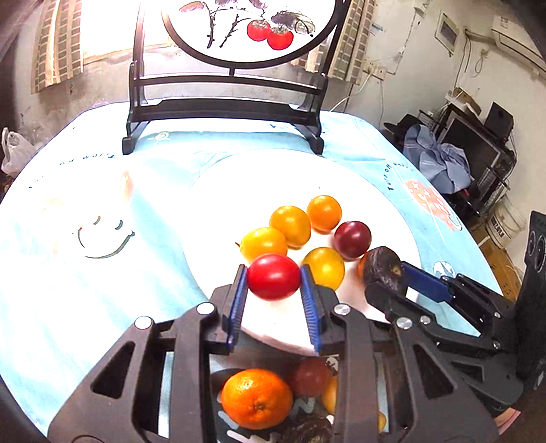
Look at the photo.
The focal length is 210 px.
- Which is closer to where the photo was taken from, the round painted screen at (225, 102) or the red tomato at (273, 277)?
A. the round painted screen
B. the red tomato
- B
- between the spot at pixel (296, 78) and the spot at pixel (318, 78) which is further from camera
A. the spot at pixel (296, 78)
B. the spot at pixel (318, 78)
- A
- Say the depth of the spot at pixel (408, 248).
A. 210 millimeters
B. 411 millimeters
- A
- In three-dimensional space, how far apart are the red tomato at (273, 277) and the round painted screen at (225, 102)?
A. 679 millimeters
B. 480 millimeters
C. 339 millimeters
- C
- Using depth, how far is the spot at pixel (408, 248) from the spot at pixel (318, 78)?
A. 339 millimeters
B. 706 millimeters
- A
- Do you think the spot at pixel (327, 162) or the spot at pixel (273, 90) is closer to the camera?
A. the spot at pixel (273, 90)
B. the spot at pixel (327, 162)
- B
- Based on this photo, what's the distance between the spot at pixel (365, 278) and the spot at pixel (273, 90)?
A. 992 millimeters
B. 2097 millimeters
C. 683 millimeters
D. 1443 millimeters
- A
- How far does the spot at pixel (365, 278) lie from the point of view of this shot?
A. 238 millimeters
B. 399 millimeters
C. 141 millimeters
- C
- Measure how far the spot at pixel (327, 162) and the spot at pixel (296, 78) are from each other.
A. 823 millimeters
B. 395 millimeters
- A
